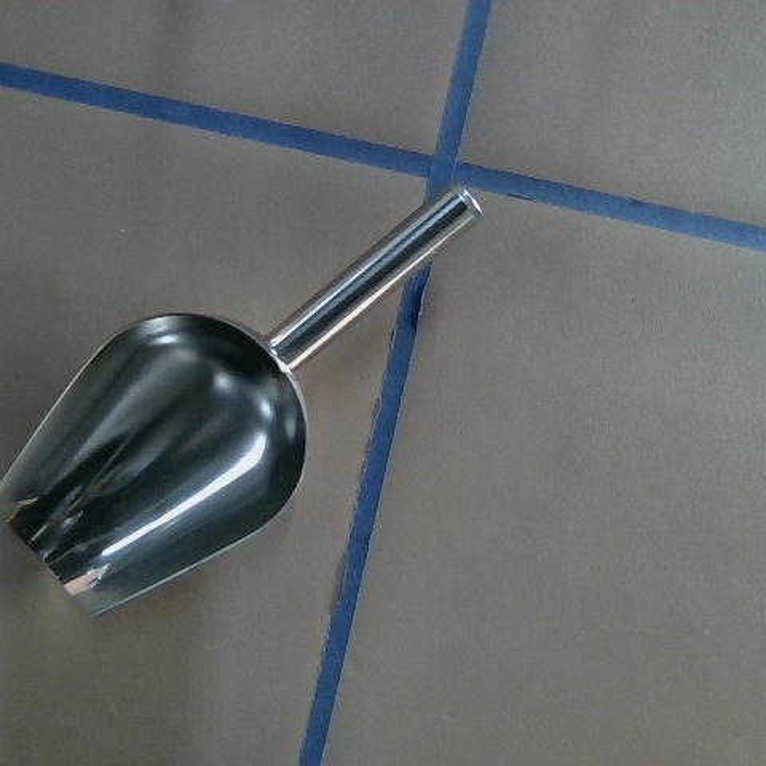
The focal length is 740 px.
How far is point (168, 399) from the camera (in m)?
0.296
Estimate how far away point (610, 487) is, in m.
0.336
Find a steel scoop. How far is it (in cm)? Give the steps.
Location: (171, 463)
Edge pixels: (42, 560), (465, 188)
Apparent span = √((465 - 42)² + (560 - 188)²) = 563 px
Real span ≈ 23.5 cm
Depth = focal length × real span / apparent span = 740 × 23.5 / 563 = 30.9 cm
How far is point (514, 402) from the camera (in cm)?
33.4
